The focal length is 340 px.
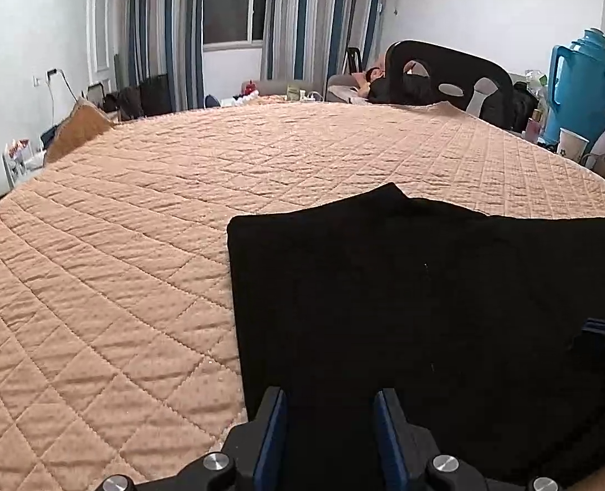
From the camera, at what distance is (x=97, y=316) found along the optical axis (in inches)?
6.50

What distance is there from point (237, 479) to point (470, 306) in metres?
0.143

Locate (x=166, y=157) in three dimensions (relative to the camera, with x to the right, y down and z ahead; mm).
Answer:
(-163, -111, 382)

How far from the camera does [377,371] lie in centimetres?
13.0

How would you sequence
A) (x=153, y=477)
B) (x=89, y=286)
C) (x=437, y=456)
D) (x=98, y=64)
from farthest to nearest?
(x=98, y=64) > (x=89, y=286) > (x=153, y=477) > (x=437, y=456)

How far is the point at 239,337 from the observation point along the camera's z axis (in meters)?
0.149

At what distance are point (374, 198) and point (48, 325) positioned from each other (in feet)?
0.765

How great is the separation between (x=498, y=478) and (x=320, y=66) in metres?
4.502

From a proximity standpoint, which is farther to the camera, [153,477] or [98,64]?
[98,64]

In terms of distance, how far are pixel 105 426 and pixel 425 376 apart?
0.456ft

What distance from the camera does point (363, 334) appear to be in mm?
146

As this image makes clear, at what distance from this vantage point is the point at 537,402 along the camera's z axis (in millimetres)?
111

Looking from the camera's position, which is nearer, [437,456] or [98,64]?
[437,456]

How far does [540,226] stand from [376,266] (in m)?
0.175

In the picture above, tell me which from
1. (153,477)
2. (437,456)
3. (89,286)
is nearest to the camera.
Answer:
(437,456)

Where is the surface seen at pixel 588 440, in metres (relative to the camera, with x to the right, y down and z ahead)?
(0.124, 0.078, 0.091)

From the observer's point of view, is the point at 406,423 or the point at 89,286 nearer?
the point at 406,423

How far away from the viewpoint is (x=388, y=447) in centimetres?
7.9

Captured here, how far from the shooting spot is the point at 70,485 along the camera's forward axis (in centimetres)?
8.7

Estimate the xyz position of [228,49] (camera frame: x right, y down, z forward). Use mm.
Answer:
(-929, -2446, 3641)

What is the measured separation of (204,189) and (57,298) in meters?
0.157

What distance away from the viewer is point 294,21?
3579mm

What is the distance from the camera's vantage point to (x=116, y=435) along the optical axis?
10.9 cm
